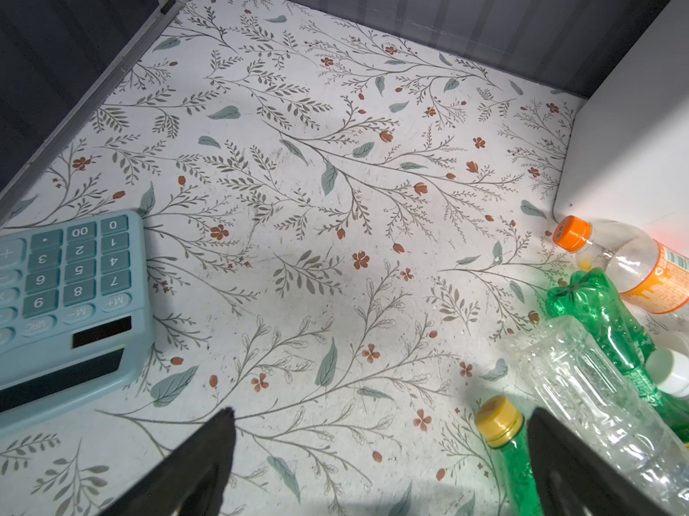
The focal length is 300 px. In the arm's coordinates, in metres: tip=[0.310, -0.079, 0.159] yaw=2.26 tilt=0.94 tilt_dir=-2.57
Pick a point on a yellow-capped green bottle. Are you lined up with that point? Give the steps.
Yellow-capped green bottle: pixel (498, 419)
Going straight down, the gripper lands at: (345, 421)
Gap right in the picture ≈ 0.101 m
Gap up in the picture ≈ 0.001 m
Picture right, in the arm's axes = (cos(yaw), sin(yaw)) = (cos(2.26), sin(2.26)) = (-0.636, 0.772)
Picture up, in the arm's axes = (-sin(yaw), cos(yaw)) = (-0.772, -0.636)
Move = gap right × picture right + gap up × picture up = 0.101 × (-0.636, 0.772) + 0.001 × (-0.772, -0.636) = (-0.065, 0.077) m
New position = tip + move = (0.310, -0.079) + (-0.065, 0.077) = (0.245, -0.002) m
Length of the move = √((-0.065)² + 0.077²) = 0.101 m
Lined up (within 0.02 m)? 0.101 ≥ 0.02, so no
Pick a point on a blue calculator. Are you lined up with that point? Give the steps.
Blue calculator: pixel (56, 326)
Going straight down, the gripper lands at: (345, 421)
Gap right in the picture ≈ -0.194 m
Gap up in the picture ≈ 0.054 m
Picture right, in the arm's axes = (cos(yaw), sin(yaw)) = (cos(2.26), sin(2.26)) = (-0.636, 0.772)
Picture up, in the arm's axes = (-sin(yaw), cos(yaw)) = (-0.772, -0.636)
Move = gap right × picture right + gap up × picture up = -0.194 × (-0.636, 0.772) + 0.054 × (-0.772, -0.636) = (0.082, -0.184) m
New position = tip + move = (0.310, -0.079) + (0.082, -0.184) = (0.392, -0.263) m
Length of the move = √(0.082² + (-0.184)²) = 0.201 m
Lined up (within 0.02 m)? 0.201 ≥ 0.02, so no
